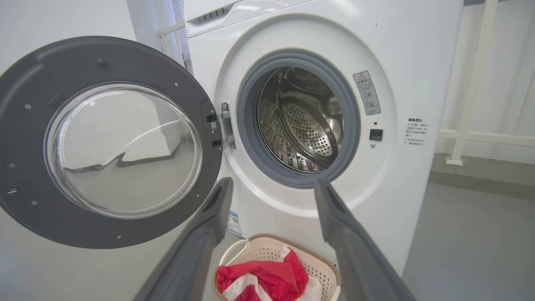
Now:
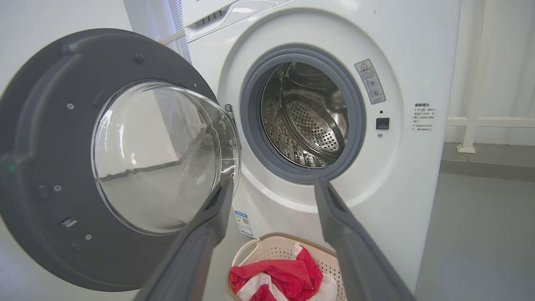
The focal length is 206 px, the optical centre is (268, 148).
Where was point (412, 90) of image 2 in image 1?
[407, 104]
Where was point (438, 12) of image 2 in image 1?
[438, 32]
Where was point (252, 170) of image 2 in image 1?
[245, 171]
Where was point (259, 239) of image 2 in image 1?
[248, 239]
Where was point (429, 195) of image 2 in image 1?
[415, 207]
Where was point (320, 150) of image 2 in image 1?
[314, 153]
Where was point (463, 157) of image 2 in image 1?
[451, 169]
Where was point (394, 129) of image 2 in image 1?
[387, 141]
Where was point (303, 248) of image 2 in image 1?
[291, 250]
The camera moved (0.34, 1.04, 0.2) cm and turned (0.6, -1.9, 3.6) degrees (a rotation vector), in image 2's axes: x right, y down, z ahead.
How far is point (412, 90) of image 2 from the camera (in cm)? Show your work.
Match in image 1: (407, 104)
Lens distortion: small
With the camera's turn undone = (407, 104) rotated by (-0.6, 1.9, -3.6) degrees = (414, 96)
Shift in y = 96 - 90 = 6 px, too small to triangulate
Estimated depth: about 30.7 cm
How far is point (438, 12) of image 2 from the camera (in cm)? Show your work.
Match in image 1: (438, 32)
Lens distortion: too large to triangulate
Estimated depth: about 26.0 cm
